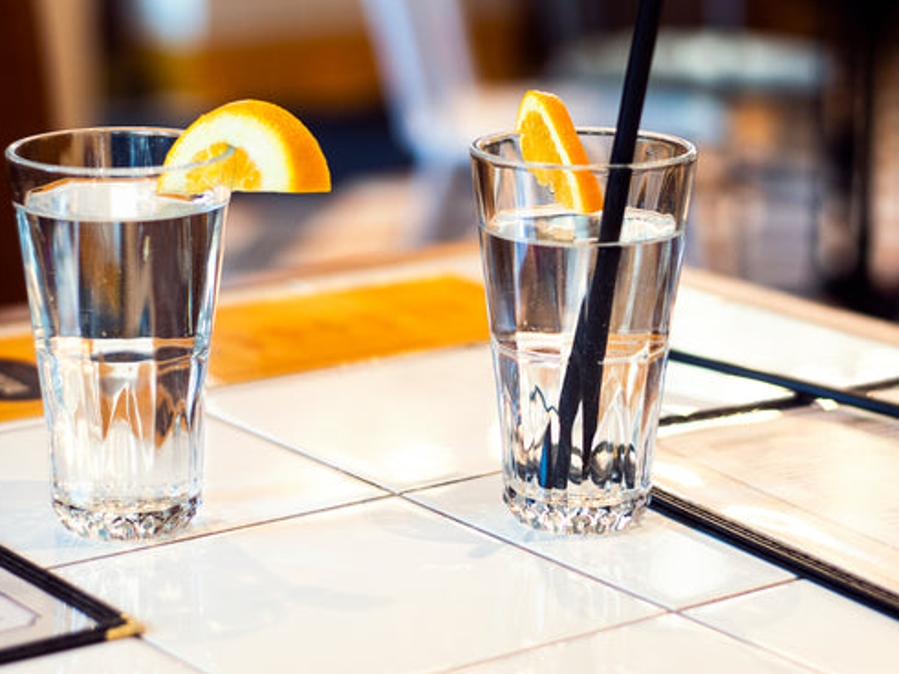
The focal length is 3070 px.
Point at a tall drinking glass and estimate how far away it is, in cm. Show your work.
Location: (118, 323)
Opposite edges: (99, 129), (136, 535)
Size in pixels = sqrt((136 - 99)^2 + (535 - 129)^2) = 408 px
Actual size ≈ 13.8 cm
Depth = focal length * actual size / size in pixels = 3070 * 13.8 / 408 = 103.8 cm
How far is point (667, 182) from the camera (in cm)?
105.5
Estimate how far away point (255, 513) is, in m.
1.067
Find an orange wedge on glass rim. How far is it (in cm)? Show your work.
Location: (249, 152)
Opposite edges: (167, 156), (323, 152)
Size in pixels = sqrt((323 - 167)^2 + (156 - 152)^2) = 156 px
Actual size ≈ 5.4 cm
Depth = focal length * actual size / size in pixels = 3070 * 5.4 / 156 = 106.3 cm
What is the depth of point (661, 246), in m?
1.042
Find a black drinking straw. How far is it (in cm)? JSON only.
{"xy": [608, 239], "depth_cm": 103.3}
